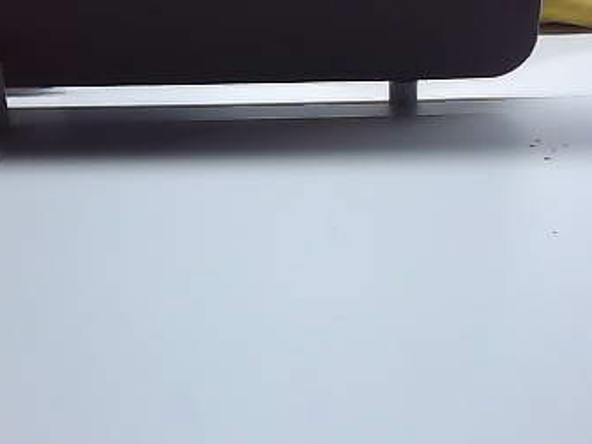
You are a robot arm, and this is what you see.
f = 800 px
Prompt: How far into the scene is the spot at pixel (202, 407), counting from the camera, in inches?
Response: 13.6

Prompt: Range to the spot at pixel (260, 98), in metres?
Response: 0.702

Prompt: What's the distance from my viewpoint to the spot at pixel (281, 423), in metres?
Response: 0.334

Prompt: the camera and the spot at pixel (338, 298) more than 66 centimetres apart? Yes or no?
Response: No.

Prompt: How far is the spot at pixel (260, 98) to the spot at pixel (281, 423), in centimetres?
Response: 41.5

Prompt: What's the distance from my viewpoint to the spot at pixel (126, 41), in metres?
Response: 0.639

